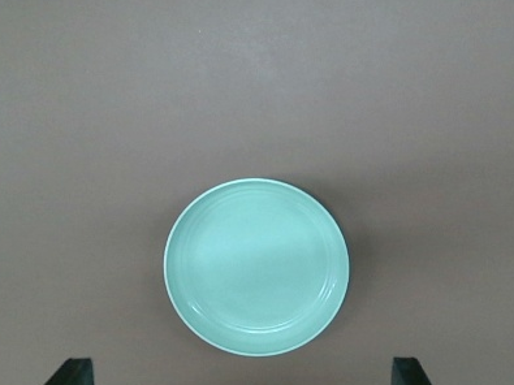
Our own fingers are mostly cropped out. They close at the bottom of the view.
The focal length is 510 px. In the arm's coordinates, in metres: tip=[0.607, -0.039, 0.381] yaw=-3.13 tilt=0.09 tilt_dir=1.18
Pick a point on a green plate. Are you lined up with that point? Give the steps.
Green plate: pixel (255, 265)
Where the gripper would land: (279, 174)
Gap right in the picture ≈ -0.027 m
Gap up in the picture ≈ -0.101 m
Picture right, in the arm's axes = (cos(yaw), sin(yaw)) = (cos(-3.13), sin(-3.13)) = (-1.000, -0.012)
Picture up, in the arm's axes = (-sin(yaw), cos(yaw)) = (0.012, -1.000)
Move = gap right × picture right + gap up × picture up = -0.027 × (-1.000, -0.012) + (-0.101) × (0.012, -1.000) = (0.026, 0.101) m
Target = tip + move = (0.607, -0.039) + (0.026, 0.101) = (0.633, 0.062) m
Length of the move = √(0.026² + 0.101²) = 0.104 m
Lined up (within 0.02 m)? 0.104 ≥ 0.02, so no
